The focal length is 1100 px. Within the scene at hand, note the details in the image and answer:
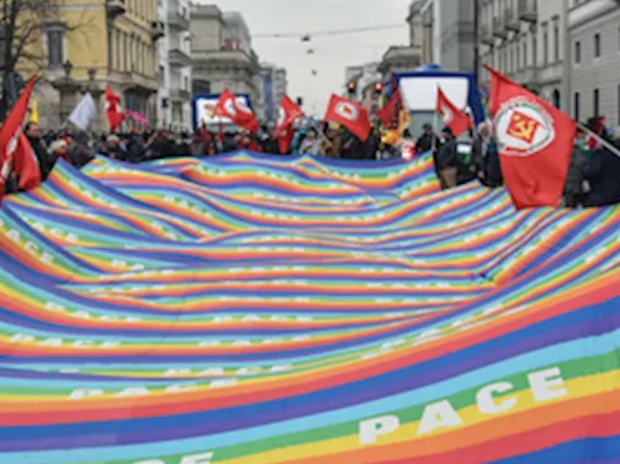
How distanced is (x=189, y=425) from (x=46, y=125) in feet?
199

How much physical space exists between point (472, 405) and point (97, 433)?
1.55 meters

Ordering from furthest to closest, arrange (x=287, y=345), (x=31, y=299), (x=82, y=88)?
(x=82, y=88), (x=31, y=299), (x=287, y=345)

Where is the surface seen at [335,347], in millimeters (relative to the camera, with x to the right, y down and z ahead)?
(137, 633, 6035)

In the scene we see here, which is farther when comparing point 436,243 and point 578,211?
point 436,243

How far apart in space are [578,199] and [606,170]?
3072mm

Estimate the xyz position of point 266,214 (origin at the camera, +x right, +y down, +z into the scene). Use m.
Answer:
(-0.52, -0.20, 13.07)

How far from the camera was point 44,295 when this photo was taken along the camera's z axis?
26.8 feet

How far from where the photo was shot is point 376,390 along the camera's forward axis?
4.46 metres

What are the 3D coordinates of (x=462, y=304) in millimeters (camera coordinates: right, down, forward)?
(870, 416, 6294)

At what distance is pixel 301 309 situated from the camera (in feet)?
25.6

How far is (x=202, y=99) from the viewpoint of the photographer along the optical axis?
36043 mm

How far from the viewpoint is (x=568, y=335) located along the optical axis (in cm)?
446

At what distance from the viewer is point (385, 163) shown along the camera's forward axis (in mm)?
15233

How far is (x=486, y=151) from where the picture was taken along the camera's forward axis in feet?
65.7

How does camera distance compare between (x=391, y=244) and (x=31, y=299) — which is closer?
(x=31, y=299)

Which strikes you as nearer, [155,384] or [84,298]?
[155,384]

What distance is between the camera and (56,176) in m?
11.8

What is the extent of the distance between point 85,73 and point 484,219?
61.2m

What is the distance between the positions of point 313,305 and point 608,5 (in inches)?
1972

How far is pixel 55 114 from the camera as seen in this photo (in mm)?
68676

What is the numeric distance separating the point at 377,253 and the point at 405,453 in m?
6.39

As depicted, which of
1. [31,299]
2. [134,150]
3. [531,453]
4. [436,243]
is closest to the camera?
[531,453]
